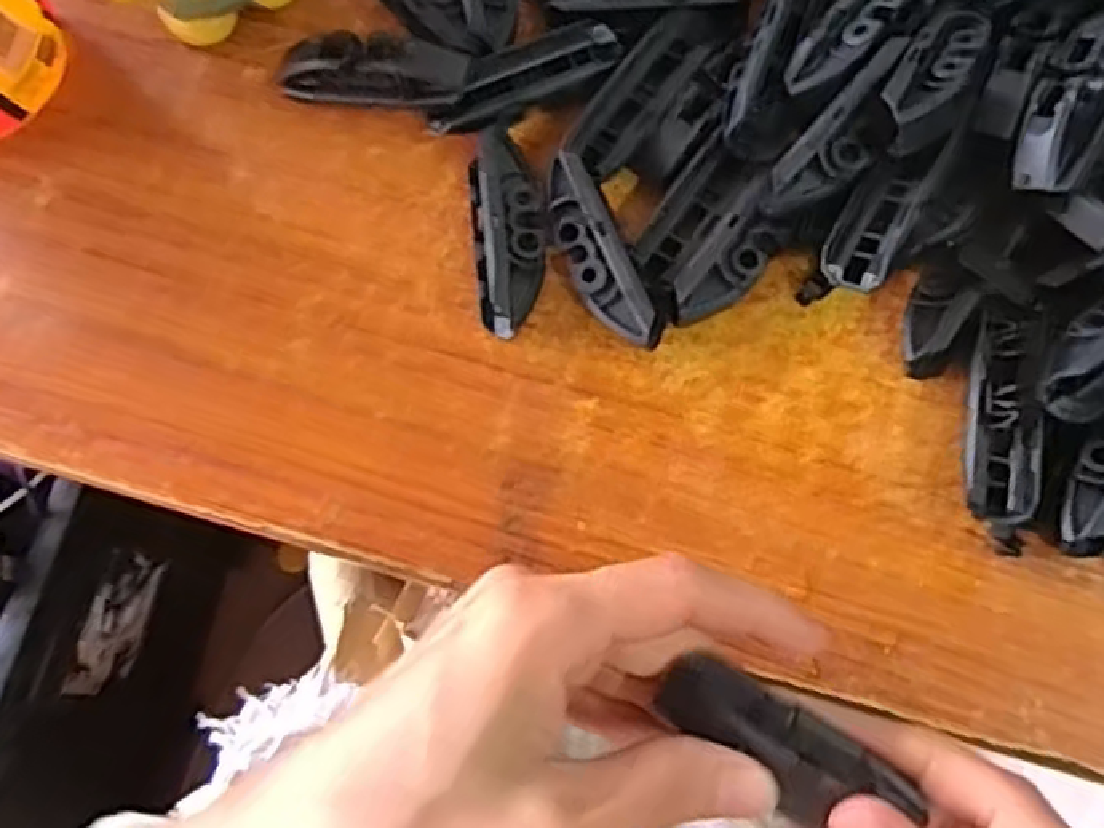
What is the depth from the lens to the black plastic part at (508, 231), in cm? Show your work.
Opposite edges: (497, 125), (509, 339)
Physical size across the view ≈ 7.1 cm
Size in pixels = √((509 - 497)² + (339 - 125)²) = 214 px
Focal length ≈ 990 px
Depth = focal length · physical size / size in pixels = 990 · 7.1 / 214 = 32.8 cm
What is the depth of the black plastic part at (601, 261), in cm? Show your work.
Opposite edges: (552, 159), (650, 348)
Physical size across the view ≈ 7.0 cm
Size in pixels = √((650 - 552)² + (348 - 159)²) = 213 px
Depth = focal length · physical size / size in pixels = 990 · 7.0 / 213 = 32.5 cm
